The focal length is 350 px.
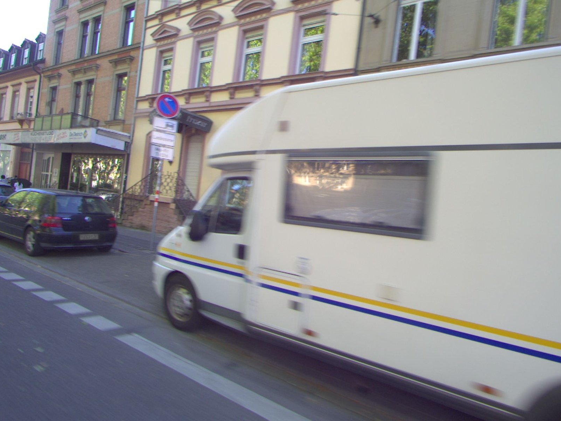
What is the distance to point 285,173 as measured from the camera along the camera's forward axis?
3246 mm

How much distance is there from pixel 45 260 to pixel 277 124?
651 centimetres

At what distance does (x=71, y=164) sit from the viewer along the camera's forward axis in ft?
63.5

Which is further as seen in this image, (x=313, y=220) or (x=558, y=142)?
(x=313, y=220)

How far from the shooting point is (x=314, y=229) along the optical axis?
308 cm

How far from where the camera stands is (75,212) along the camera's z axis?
7.66 m

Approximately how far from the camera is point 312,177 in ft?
10.3

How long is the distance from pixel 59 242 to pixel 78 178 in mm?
15575

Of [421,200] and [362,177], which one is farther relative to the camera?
[362,177]

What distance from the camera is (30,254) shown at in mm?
7416

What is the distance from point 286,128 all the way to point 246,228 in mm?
1120

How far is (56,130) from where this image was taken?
1780 centimetres

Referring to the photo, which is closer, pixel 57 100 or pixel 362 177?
pixel 362 177

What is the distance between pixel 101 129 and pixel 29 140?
20.1 feet

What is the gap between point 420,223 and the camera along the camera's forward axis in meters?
2.54

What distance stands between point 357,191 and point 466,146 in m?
0.86

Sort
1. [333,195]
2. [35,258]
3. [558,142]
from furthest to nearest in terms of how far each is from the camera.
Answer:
[35,258] > [333,195] > [558,142]

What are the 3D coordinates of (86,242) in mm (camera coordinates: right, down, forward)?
(-4237, 686, 7687)

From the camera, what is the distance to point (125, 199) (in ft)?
53.2

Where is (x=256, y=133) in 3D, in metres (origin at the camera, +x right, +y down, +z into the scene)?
(-0.23, -0.74, 3.48)

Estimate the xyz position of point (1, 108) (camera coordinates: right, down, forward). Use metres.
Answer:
(-20.53, -7.18, 26.34)

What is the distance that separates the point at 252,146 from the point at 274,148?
0.95 feet

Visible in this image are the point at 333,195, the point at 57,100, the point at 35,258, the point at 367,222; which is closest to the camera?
the point at 367,222
